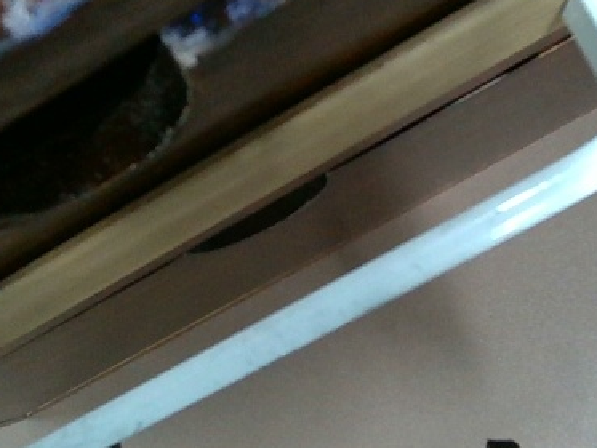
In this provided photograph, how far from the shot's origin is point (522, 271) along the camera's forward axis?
24.2 cm

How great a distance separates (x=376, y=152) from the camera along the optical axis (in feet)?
0.510

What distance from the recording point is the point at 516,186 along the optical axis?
99mm

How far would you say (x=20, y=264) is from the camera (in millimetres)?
107

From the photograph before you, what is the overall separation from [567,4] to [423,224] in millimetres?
158

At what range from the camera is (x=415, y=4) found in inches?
3.39

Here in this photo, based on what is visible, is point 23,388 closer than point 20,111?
No

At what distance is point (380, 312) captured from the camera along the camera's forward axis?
0.840 feet

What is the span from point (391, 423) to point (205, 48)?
0.686 ft

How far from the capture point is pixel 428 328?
0.250 m

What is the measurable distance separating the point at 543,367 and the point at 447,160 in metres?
0.097

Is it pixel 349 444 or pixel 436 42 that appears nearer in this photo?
pixel 436 42

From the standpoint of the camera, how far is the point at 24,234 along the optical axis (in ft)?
0.316

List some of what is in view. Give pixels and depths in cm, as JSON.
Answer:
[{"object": "handle", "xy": [352, 296], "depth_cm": 10.2}]

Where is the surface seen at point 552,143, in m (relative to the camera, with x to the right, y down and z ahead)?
(0.102, -0.032, 0.242)

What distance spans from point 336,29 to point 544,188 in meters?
0.042

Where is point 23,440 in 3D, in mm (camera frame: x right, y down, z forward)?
(-129, 102, 297)

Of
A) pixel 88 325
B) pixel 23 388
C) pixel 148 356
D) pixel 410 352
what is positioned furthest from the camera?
pixel 148 356
